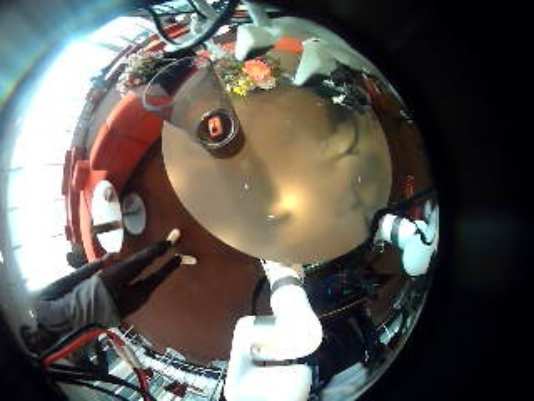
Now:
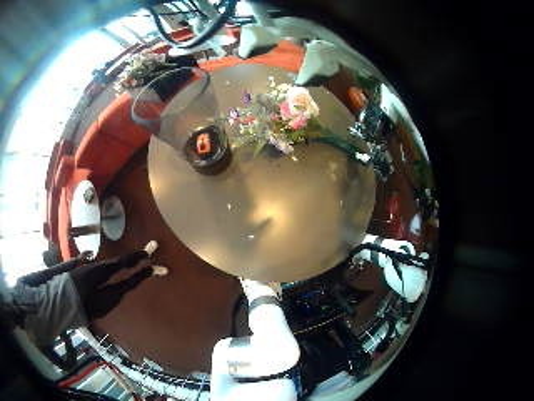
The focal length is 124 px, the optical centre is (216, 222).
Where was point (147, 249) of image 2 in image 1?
[170, 239]
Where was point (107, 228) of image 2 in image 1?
[129, 223]
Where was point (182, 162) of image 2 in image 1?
[196, 147]
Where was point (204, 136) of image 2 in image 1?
[215, 119]
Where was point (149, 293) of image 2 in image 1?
[173, 282]
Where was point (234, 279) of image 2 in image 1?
[255, 265]
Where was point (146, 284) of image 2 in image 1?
[173, 275]
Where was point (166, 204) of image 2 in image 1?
[185, 191]
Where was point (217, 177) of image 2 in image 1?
[232, 159]
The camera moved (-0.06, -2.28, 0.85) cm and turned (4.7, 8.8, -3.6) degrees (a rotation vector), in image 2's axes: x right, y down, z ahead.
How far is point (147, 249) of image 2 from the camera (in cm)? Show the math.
Same point in image 1: (170, 239)
Lens distortion: too large to triangulate
Depth ≈ 116.5 cm
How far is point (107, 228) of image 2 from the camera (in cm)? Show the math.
Same point in image 1: (129, 223)
Lens distortion: too large to triangulate
Depth ≈ 137.4 cm
